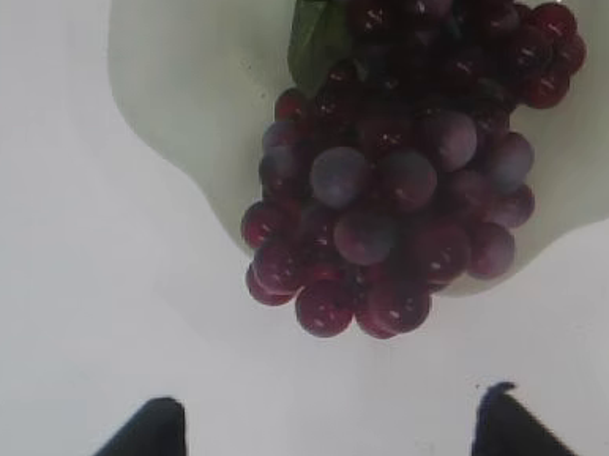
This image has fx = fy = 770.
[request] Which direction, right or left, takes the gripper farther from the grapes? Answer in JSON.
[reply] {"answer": "left"}
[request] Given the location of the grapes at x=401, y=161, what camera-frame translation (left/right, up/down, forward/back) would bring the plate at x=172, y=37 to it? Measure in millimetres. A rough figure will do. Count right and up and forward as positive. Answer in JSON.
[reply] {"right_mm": 78, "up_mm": -53, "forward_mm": -61}
